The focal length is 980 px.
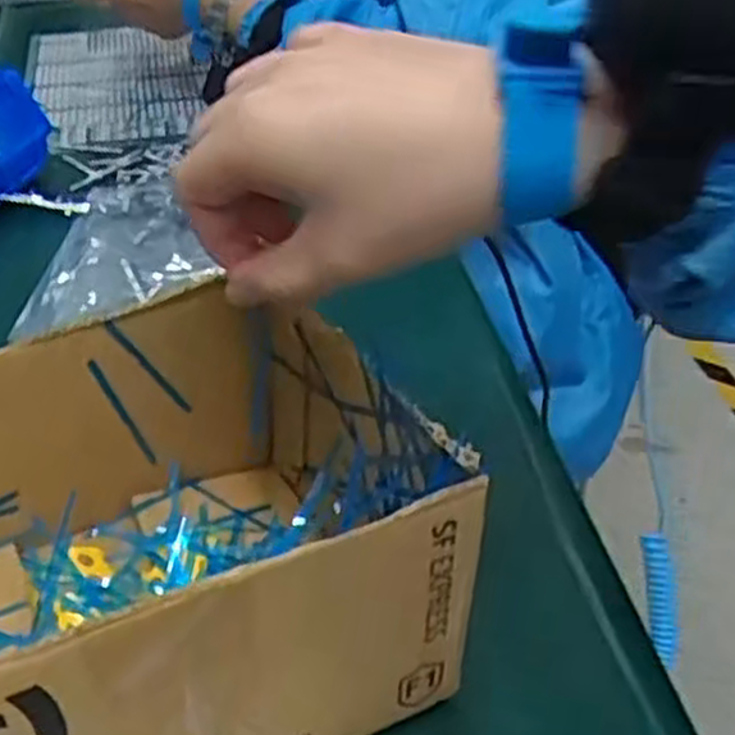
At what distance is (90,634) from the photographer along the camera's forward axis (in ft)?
0.773

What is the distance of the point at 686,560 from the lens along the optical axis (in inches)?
55.95

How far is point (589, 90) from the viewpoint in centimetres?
26.7

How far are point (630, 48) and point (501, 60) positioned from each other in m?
0.033

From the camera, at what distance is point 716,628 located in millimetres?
1350

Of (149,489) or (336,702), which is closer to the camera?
(336,702)

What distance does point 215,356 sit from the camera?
0.391 meters

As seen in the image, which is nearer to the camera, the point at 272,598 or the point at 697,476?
the point at 272,598

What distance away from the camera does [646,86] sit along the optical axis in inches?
10.01

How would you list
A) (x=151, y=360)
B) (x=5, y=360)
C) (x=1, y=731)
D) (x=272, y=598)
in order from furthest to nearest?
1. (x=151, y=360)
2. (x=5, y=360)
3. (x=272, y=598)
4. (x=1, y=731)

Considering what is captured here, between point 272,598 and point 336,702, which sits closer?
point 272,598

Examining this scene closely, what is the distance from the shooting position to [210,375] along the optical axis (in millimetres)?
397

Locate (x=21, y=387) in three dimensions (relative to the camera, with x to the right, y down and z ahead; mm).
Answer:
(-131, 7, 358)

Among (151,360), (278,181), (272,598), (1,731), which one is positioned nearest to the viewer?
(1,731)

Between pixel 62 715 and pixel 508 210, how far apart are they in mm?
184

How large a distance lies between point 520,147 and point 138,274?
36.7 cm

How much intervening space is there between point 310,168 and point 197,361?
0.124m

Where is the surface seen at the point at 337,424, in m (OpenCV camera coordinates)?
(-0.012, 0.022, 0.367)

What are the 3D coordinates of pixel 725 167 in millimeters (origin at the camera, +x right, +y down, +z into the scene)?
(95, -53, 277)

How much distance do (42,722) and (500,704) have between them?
16.8 centimetres

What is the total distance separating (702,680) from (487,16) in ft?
3.214

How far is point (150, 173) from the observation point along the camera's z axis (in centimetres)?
70.5

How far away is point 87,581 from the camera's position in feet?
1.096
